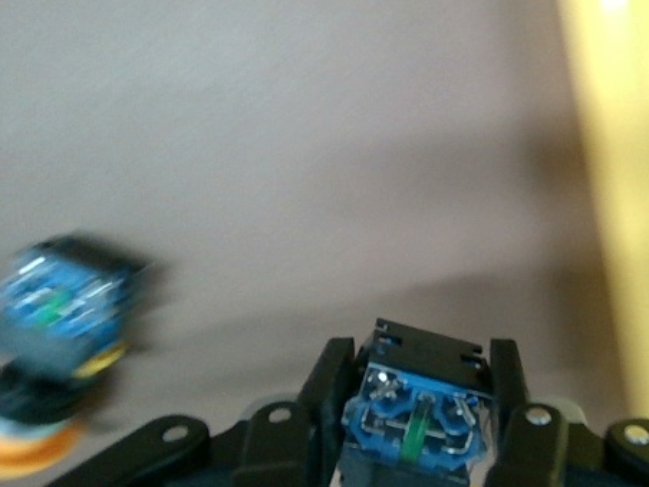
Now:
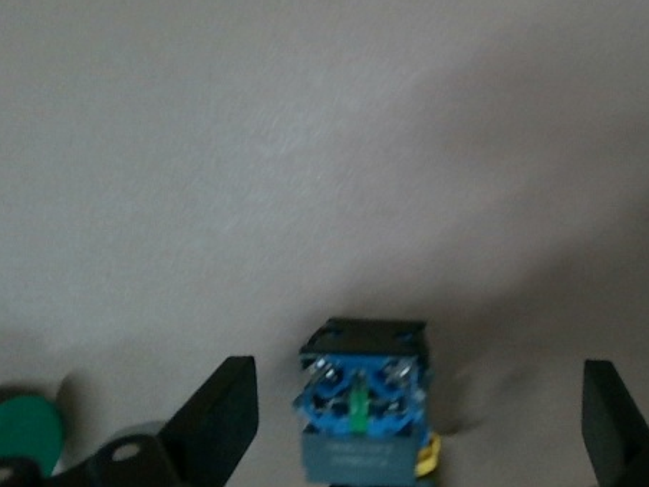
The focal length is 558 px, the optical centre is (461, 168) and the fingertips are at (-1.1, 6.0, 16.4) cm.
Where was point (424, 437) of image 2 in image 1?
[102, 347]
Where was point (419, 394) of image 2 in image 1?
[111, 313]
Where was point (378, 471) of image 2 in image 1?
[40, 364]
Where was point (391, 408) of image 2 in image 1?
[77, 317]
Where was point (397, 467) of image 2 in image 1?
[57, 365]
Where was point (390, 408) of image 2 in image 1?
[76, 317]
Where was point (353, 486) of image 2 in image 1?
[19, 370]
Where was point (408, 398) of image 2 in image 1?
[98, 313]
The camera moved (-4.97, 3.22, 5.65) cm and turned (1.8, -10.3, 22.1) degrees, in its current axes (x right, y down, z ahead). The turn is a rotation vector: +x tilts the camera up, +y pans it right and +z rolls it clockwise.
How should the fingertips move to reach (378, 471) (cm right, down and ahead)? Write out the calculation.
In image 1: (40, 364)
Lens distortion: small
Corrected for the turn = (40, 364) rotated by (-1.8, 10.3, -22.1) degrees = (268, 479)
Shift in x = 268 - 378 = -110 px
Pixels from centre = 268 - 461 = -193 px
Depth = (focal length × move right - pixels from centre × move ahead) / shift = (558 × (-4.97) - (-193) × 5.65) / (-110) = (-2773.26 - (-1090.45)) / (-110) = -1682.81 / (-110) = 15.3 cm
Right of the camera = (x - centre x) × depth / focal length = (378 - 461) × 15.3 / 558 = -2.3 cm
Down from the camera = (y - centre y) × depth / focal length = (471 - 168) × 15.3 / 558 = 8.3 cm
Offset = (right, down, depth) - fingertips = (-2.3, 8.3, 15.3) - (-1.1, 6.0, 16.4) = (-1.2, 2.3, -1.1) cm
Would the fingertips close on that exact spot? no
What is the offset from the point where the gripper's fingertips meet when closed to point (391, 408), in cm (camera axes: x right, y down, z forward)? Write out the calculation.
In image 1: (77, 317)
Lens distortion: small
Corrected for the turn = (77, 317) rotated by (-1.8, 10.3, -22.1) degrees = (282, 427)
Shift in x = 282 - 391 = -109 px
Pixels from centre = 282 - 461 = -179 px
Depth = (focal length × move right - pixels from centre × move ahead) / shift = (558 × (-4.97) - (-179) × 5.65) / (-109) = (-2773.26 - (-1011.35)) / (-109) = -1761.91 / (-109) = 16.2 cm
Right of the camera = (x - centre x) × depth / focal length = (391 - 461) × 16.2 / 558 = -2.0 cm
Down from the camera = (y - centre y) × depth / focal length = (408 - 168) × 16.2 / 558 = 7.0 cm
Offset = (right, down, depth) - fingertips = (-2.0, 7.0, 16.2) - (-1.1, 6.0, 16.4) = (-0.9, 1.0, -0.2) cm
Would the fingertips close on that exact spot? yes
